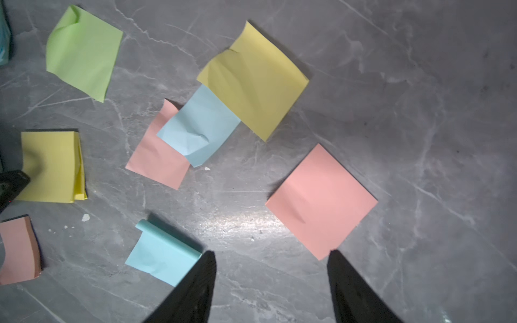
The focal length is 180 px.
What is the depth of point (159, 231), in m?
0.20
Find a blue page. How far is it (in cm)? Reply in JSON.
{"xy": [196, 131], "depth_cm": 18.0}
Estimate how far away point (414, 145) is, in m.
0.16
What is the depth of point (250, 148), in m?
0.18
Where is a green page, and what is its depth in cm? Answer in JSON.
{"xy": [83, 43], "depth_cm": 19.6}
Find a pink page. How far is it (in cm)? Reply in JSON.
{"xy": [320, 202], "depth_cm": 17.6}
